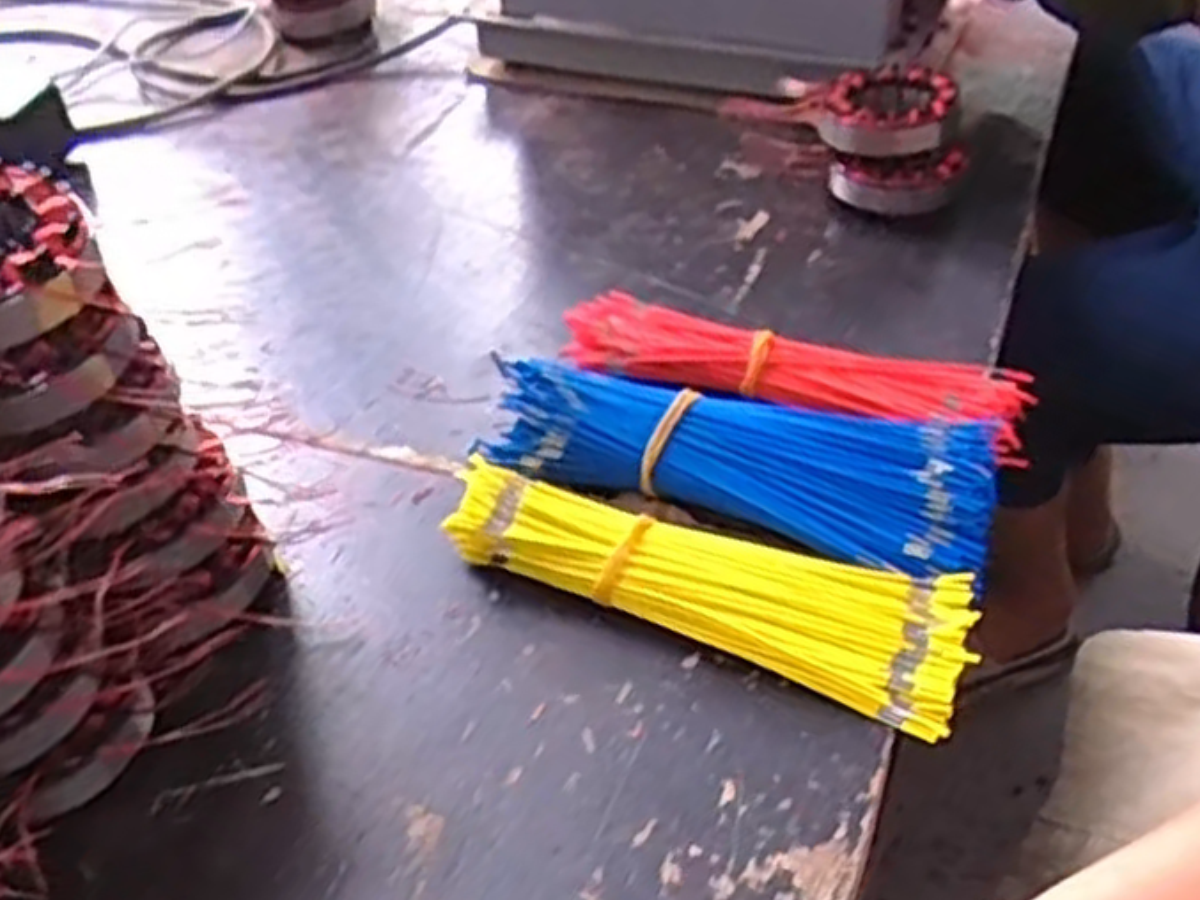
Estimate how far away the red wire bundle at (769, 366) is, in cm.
65.1
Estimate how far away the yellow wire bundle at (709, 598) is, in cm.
54.8
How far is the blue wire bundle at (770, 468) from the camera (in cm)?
59.2
